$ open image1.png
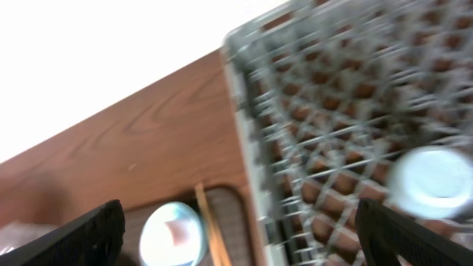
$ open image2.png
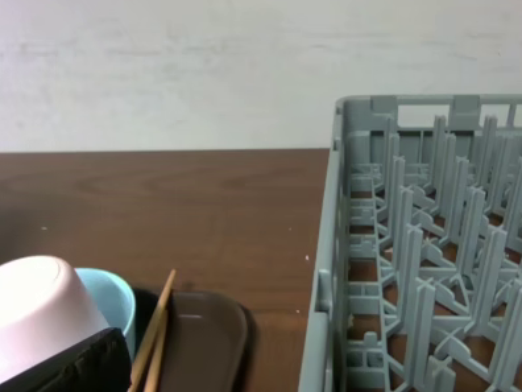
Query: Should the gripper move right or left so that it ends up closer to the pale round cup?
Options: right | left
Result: left
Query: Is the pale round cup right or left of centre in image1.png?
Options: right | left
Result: right
